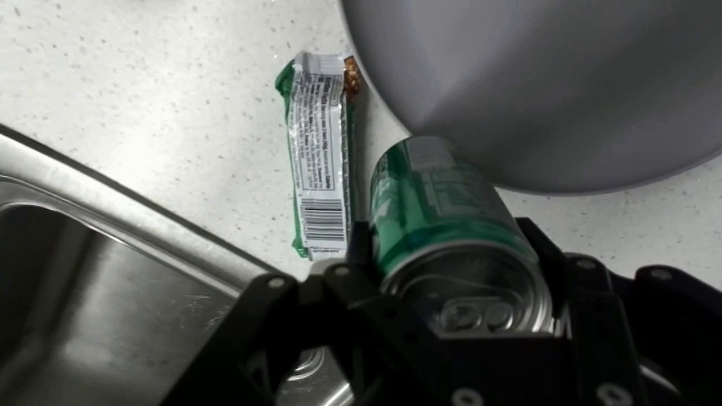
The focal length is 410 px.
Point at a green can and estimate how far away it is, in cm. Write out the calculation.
Position in the image: (454, 255)
Edges: (374, 240), (521, 231)
Span in the image = √((521 − 374)² + (240 − 231)²) = 147 px
Physical span ≈ 4.8 cm
Depth = focal length × physical span ÷ span in the image = 410 × 4.8 ÷ 147 = 13.4 cm
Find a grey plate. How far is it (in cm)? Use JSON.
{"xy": [567, 88], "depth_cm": 23.1}
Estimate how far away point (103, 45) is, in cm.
23.7
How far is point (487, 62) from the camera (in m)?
0.227
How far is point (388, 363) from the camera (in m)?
0.084
